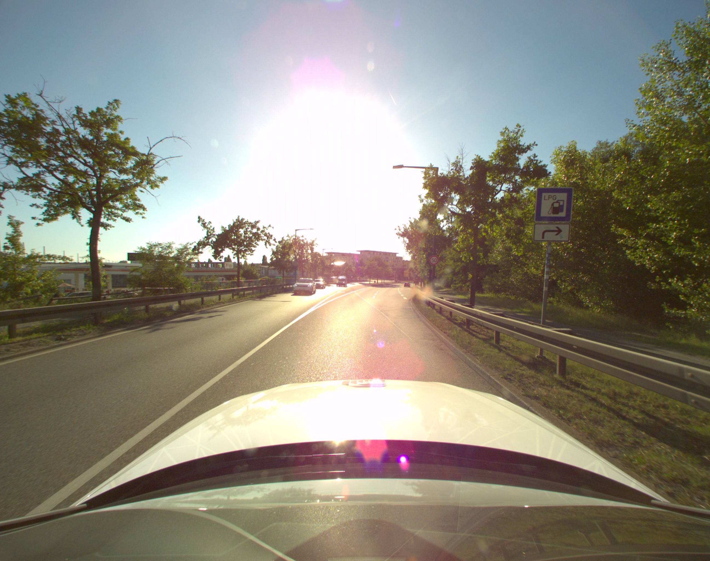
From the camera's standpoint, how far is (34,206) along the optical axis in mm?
7613

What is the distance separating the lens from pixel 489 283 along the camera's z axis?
70.4ft

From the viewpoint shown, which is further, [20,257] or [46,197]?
[20,257]

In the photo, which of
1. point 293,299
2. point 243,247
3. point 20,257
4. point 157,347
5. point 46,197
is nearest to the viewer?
point 157,347

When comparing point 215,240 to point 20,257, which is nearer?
point 20,257

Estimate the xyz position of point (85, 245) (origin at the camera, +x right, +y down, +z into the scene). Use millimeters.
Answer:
(-8537, -1040, 8266)

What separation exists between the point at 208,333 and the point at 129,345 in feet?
5.62

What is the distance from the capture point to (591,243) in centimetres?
1053

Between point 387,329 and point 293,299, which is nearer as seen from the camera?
point 387,329

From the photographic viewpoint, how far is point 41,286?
9744mm

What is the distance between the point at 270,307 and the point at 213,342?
25.7 ft

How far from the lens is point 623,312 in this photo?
29.8ft

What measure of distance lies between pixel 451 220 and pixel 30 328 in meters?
13.1

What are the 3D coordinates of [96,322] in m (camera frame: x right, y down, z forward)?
(-7.84, 1.27, 7.89)

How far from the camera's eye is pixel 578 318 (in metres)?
9.39

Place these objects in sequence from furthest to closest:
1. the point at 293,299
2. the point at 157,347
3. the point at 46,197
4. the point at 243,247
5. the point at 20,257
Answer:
the point at 243,247
the point at 293,299
the point at 20,257
the point at 46,197
the point at 157,347

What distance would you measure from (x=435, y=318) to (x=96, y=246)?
37.6 ft

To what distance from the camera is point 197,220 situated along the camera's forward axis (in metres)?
17.7

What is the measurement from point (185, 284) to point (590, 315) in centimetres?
2239

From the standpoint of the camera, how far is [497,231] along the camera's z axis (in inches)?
382

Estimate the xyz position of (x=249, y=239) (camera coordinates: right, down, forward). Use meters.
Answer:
(-8.26, -2.95, 19.87)

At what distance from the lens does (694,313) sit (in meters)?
5.99

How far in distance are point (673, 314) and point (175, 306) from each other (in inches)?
692
